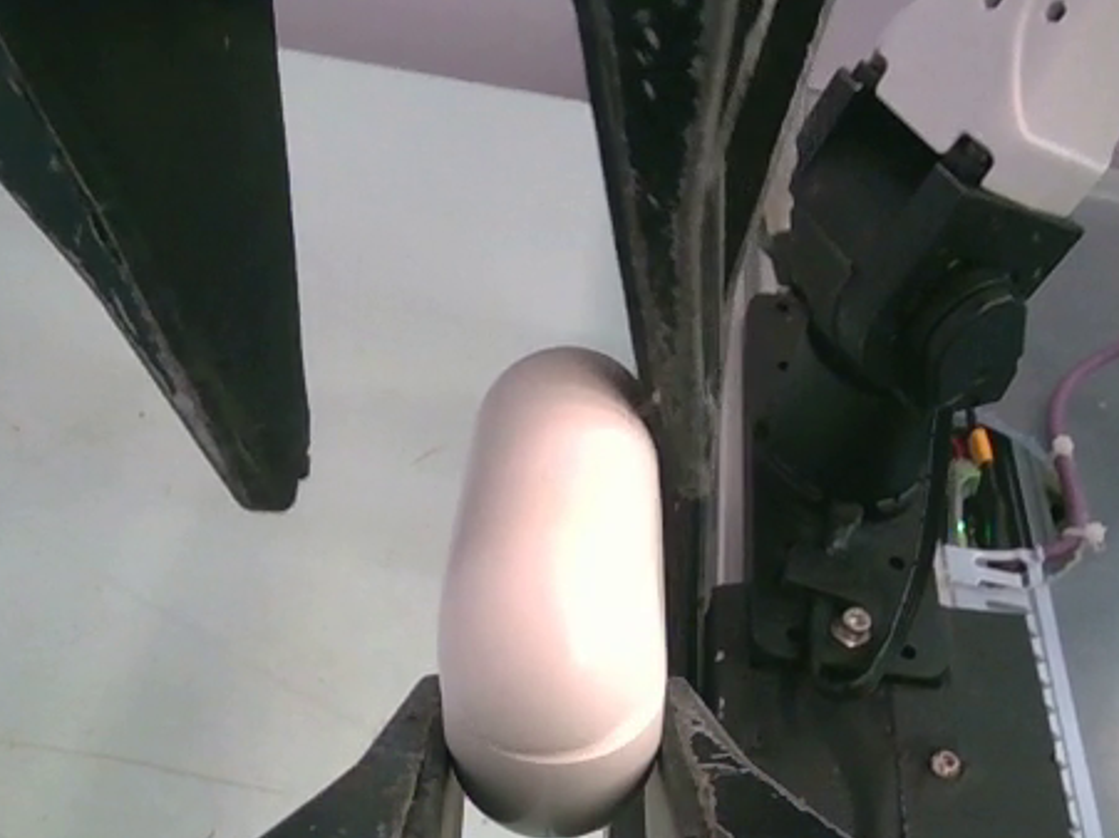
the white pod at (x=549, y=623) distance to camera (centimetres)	11
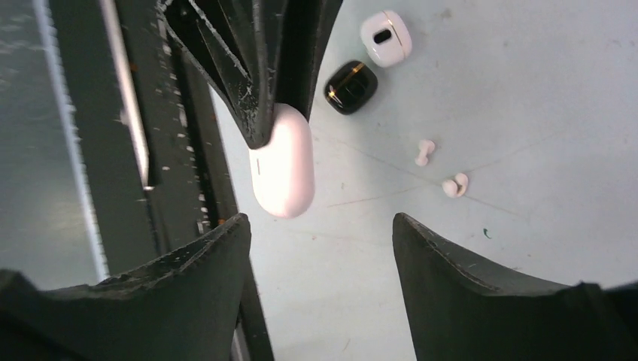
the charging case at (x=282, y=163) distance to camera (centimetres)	17
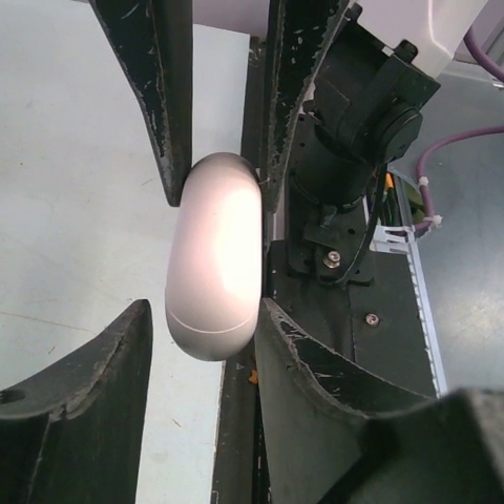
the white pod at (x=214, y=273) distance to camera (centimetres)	11
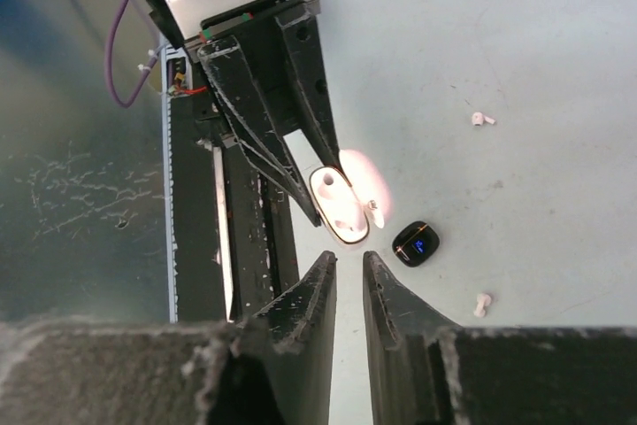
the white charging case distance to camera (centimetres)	23
